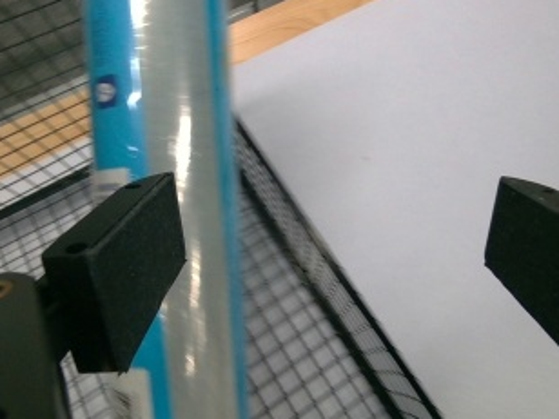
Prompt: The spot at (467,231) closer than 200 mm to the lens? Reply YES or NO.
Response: NO.

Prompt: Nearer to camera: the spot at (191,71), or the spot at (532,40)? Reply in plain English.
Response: Of the two, the spot at (191,71) and the spot at (532,40), the one nearest the camera is the spot at (191,71).

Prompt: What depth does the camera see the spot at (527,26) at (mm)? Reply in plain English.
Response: The spot at (527,26) is at a depth of 342 mm.

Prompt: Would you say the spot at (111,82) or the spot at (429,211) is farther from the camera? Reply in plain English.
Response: Between the spot at (111,82) and the spot at (429,211), the object deeper in the scene is the spot at (429,211).

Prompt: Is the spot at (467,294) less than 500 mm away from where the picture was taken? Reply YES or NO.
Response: YES.

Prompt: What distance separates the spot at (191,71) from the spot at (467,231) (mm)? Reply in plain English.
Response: The distance of the spot at (191,71) from the spot at (467,231) is about 214 mm.

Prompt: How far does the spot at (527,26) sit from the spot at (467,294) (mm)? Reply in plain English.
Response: Taking depth into account, the spot at (467,294) and the spot at (527,26) are 263 mm apart.

